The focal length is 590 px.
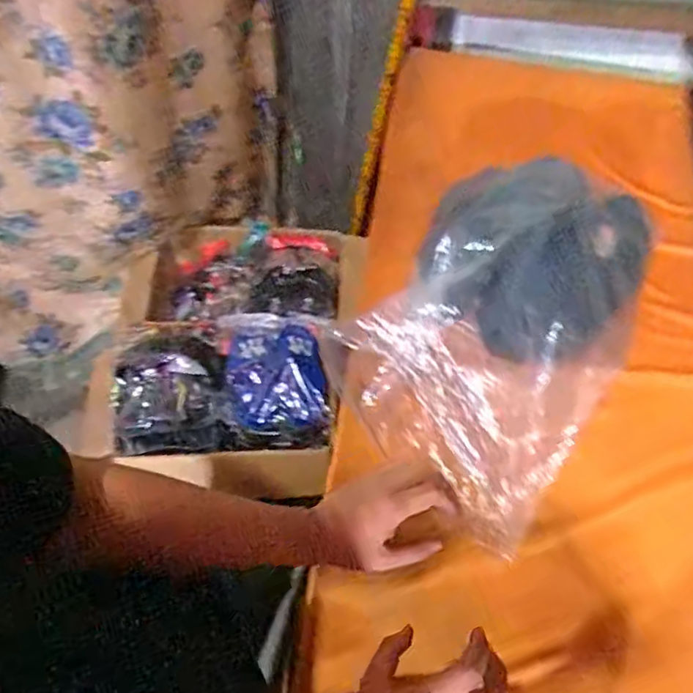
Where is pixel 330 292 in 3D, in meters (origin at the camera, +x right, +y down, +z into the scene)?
(-0.037, -0.122, 1.331)

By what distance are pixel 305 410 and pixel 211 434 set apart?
192 millimetres

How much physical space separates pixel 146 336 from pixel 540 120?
35.57 inches

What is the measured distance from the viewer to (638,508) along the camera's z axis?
0.747 meters

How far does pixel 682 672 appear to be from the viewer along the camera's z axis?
2.238ft

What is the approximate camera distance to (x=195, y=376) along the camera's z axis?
1148mm

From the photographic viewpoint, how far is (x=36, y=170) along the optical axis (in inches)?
37.57

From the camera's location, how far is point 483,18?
1.032m

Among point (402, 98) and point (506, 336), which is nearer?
point (506, 336)

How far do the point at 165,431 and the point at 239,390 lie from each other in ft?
0.532

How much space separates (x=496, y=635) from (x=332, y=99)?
104.2 cm

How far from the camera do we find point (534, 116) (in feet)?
3.741

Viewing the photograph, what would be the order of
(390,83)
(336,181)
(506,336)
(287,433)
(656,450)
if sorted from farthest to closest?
1. (336,181)
2. (287,433)
3. (390,83)
4. (656,450)
5. (506,336)

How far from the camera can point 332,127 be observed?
51.28 inches

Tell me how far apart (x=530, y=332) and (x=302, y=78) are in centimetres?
76.6

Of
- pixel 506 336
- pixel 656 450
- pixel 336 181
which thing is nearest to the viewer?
pixel 506 336

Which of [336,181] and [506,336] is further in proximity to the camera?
[336,181]

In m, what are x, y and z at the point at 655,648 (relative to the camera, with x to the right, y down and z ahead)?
(0.364, 0.356, 0.695)

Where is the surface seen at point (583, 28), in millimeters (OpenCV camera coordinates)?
(416, -557, 1034)

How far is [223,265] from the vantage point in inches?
53.93

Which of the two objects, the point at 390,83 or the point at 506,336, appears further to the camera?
the point at 390,83

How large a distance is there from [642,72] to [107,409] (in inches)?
46.15

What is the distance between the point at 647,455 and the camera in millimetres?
761
